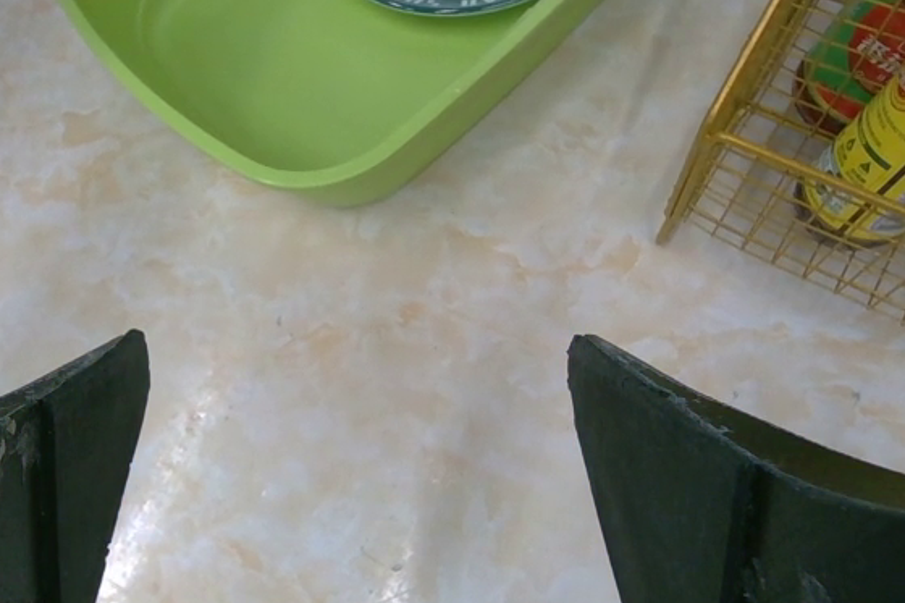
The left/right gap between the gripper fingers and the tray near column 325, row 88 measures 2.6 cm left.
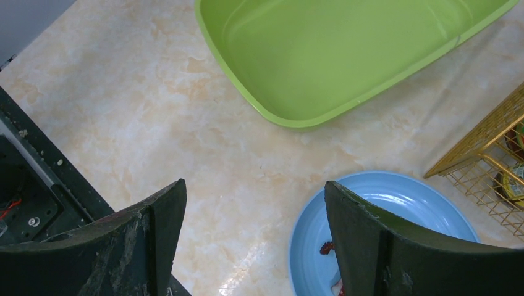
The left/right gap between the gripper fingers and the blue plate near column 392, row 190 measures 15.7 cm right.
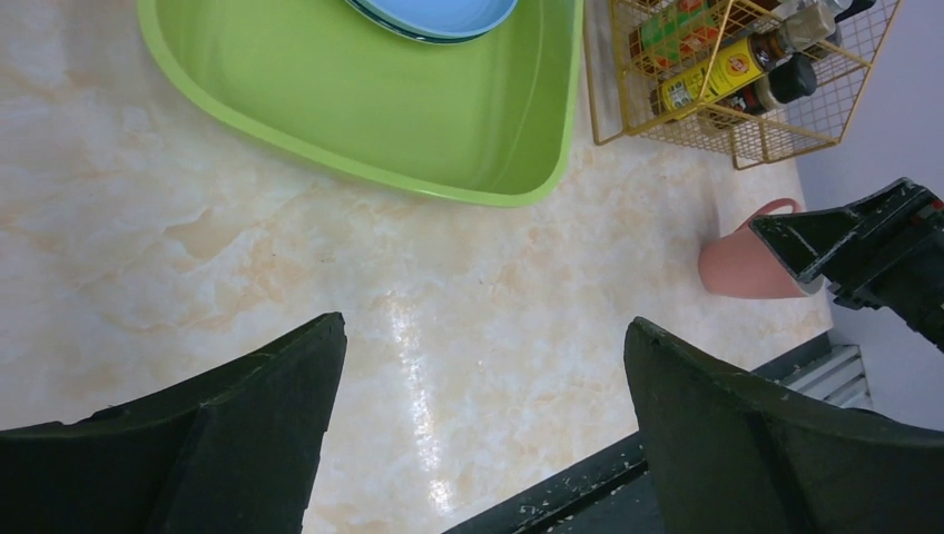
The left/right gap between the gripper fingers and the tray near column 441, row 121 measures 3.2 cm left.
